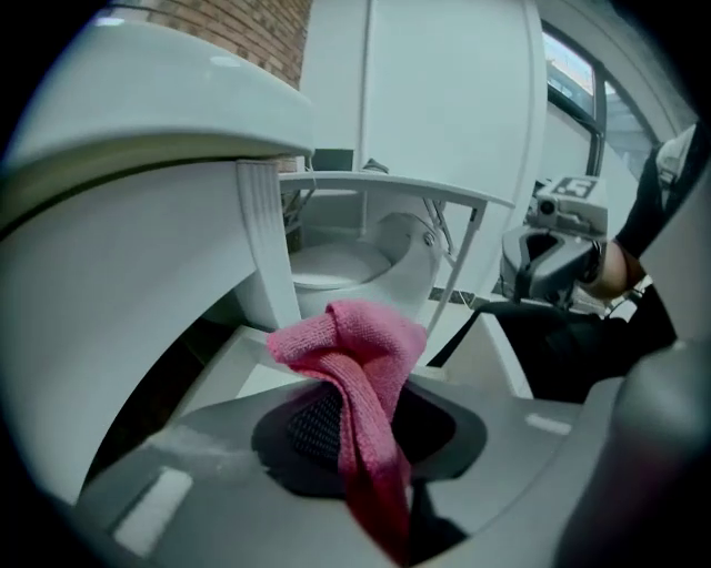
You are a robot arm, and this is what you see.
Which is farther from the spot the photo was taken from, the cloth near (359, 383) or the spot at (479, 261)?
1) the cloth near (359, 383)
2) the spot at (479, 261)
2) the spot at (479, 261)

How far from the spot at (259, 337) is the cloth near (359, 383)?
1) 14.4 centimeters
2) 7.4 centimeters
1) 14.4 centimeters

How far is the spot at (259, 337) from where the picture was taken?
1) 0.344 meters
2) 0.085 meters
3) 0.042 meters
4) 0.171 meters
4) 0.171 meters

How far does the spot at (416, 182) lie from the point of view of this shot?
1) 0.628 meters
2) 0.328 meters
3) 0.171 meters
2) 0.328 meters

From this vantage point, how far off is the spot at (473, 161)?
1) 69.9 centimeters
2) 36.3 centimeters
1) 69.9 centimeters

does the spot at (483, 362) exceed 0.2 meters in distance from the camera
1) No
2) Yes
1) No

